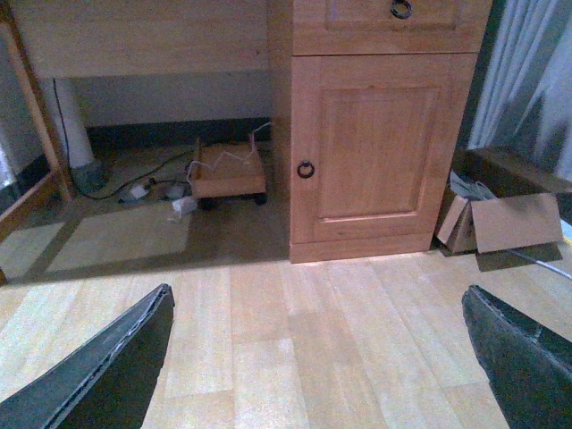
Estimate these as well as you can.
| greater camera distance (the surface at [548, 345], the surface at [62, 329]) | The surface at [62, 329]. |
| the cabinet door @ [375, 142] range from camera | 82.1 cm. |
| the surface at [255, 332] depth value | 79.6 cm. |
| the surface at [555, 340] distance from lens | 7.5 cm. |
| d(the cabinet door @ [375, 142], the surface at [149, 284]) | 68.0 cm. |
